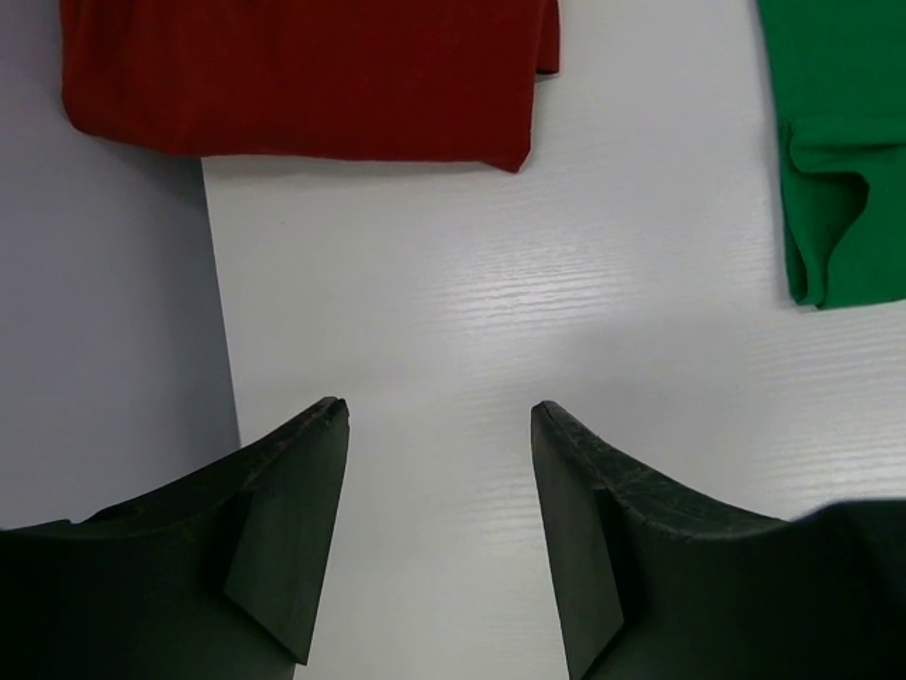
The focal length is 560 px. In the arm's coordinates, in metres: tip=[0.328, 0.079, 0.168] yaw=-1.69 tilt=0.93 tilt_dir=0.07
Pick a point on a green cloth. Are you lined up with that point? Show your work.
Green cloth: at (835, 50)
Spot straight below the gripper: (515, 381)
Error right in the picture ≈ 0.153 m
Error up in the picture ≈ 0.156 m
Picture right, in the arm's axes = (cos(yaw), sin(yaw)) = (cos(-1.69), sin(-1.69)) = (-0.119, -0.993)
Picture up, in the arm's axes = (-sin(yaw), cos(yaw)) = (0.993, -0.119)
Move = error right × picture right + error up × picture up = 0.153 × (-0.119, -0.993) + 0.156 × (0.993, -0.119) = (0.137, -0.170) m
Goal = tip + move = (0.328, 0.079) + (0.137, -0.170) = (0.465, -0.091) m
Length of the move = √(0.137² + (-0.170)²) = 0.218 m
Lined up (within 0.02 m)? 0.218 ≥ 0.02, so no
